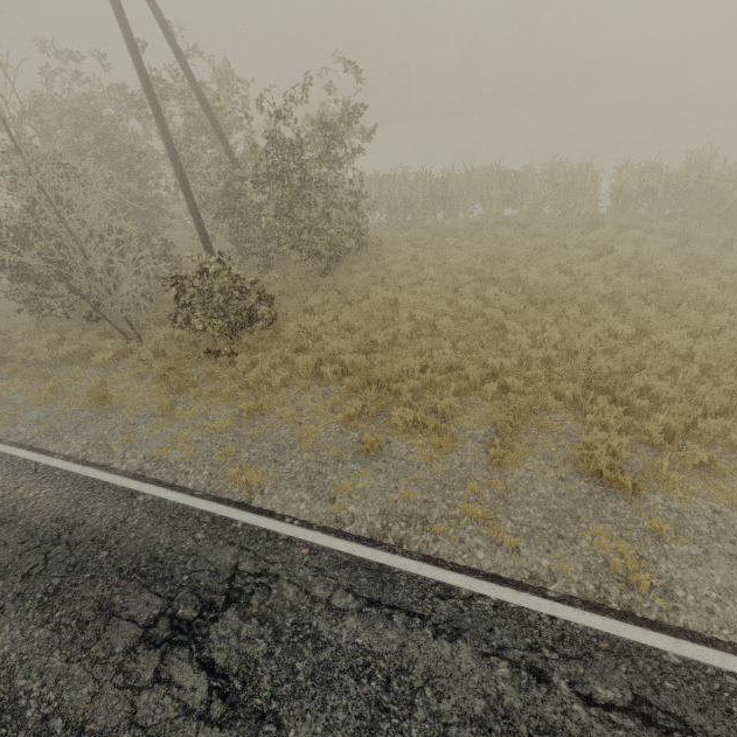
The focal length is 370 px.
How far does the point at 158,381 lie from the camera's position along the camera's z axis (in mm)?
9943

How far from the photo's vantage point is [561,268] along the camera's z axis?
37.2 ft

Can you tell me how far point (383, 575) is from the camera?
521cm

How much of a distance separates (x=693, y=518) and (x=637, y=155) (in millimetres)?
21775

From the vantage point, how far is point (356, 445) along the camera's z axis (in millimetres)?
7273

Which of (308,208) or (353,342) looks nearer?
(353,342)

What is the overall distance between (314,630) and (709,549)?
17.5 ft

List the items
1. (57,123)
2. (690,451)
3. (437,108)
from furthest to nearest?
(437,108) > (57,123) > (690,451)

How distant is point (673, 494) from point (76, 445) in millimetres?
11560

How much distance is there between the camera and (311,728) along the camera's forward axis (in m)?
4.06

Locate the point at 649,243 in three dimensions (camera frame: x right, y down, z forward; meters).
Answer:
(8.63, -3.83, 11.40)

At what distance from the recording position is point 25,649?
511cm

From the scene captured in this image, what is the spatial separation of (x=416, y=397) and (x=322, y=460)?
2.41m

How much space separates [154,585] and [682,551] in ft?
24.4

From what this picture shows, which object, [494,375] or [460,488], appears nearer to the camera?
[460,488]

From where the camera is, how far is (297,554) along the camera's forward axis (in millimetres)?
5631

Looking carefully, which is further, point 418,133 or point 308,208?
point 418,133

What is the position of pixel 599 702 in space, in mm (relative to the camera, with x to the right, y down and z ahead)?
(2414, 3484, 3892)

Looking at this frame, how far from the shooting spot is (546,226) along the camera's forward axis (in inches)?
528

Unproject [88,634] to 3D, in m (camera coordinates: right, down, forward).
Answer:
(-3.83, 3.64, 5.14)

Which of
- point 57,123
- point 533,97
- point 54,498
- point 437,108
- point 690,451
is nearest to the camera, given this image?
point 690,451
